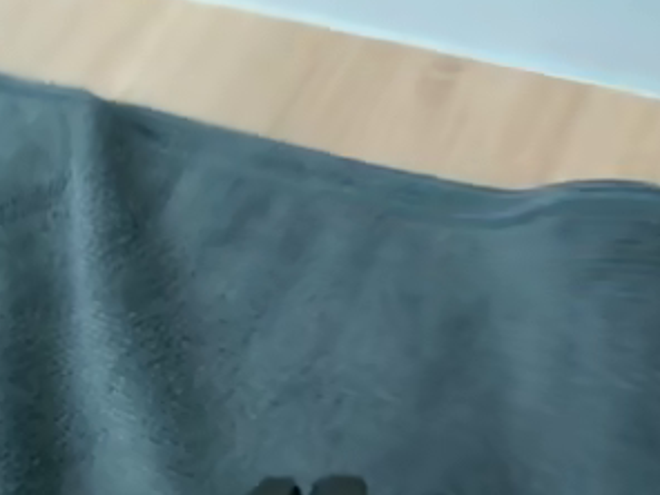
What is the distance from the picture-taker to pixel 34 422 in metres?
0.255

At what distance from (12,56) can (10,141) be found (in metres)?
0.056

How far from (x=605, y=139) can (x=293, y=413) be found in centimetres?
11.0

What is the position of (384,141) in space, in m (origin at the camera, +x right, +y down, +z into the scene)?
(0.017, -0.032, 0.260)

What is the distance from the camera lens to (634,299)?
0.198m

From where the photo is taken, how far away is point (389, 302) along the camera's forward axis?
22.7cm

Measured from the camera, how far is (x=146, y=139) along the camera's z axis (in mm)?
300

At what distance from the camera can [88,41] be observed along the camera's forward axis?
1.152 ft

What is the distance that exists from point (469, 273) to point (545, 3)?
78 mm

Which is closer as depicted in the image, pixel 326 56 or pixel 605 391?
pixel 605 391

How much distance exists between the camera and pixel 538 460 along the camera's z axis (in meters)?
0.188

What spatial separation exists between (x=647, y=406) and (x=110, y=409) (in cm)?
14.6

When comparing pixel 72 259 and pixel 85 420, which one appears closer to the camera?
pixel 85 420

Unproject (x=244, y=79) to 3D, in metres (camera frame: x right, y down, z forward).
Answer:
(-0.029, -0.057, 0.301)

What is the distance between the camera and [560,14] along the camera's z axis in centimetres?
23.4

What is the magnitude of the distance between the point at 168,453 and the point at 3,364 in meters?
0.072

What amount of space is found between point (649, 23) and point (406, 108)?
0.076 metres

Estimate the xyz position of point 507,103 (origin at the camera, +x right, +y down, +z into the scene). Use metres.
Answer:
(0.051, -0.041, 0.247)

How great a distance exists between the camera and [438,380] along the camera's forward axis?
209mm

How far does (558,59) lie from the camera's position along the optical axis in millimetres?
248

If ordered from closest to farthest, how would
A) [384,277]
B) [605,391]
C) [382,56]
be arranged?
[605,391]
[384,277]
[382,56]

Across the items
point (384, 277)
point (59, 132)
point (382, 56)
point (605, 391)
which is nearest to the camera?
point (605, 391)

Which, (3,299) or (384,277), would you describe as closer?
(384,277)
